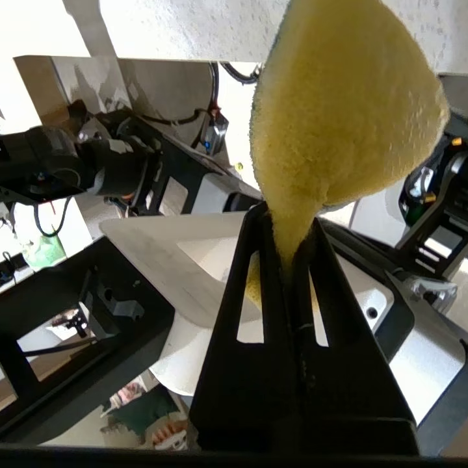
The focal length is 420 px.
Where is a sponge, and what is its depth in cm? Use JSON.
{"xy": [342, 103], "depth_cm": 10.5}
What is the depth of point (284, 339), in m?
0.084
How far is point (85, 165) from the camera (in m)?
0.566
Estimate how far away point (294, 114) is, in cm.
10.4
